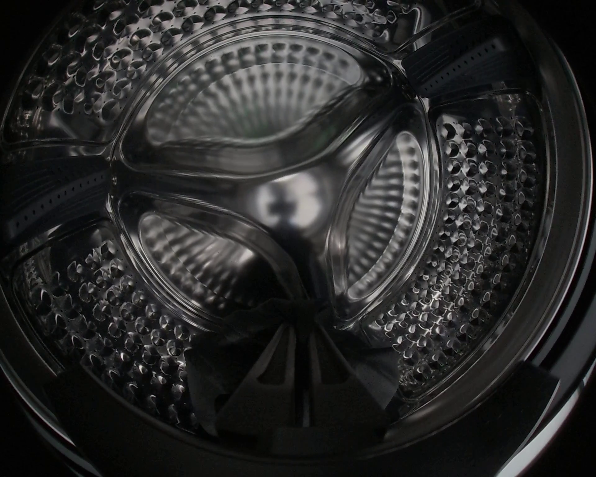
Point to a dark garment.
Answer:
[205,373]

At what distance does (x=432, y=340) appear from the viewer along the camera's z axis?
21.2 centimetres

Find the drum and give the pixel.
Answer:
[484, 205]

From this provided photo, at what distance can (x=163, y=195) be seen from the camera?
0.155m
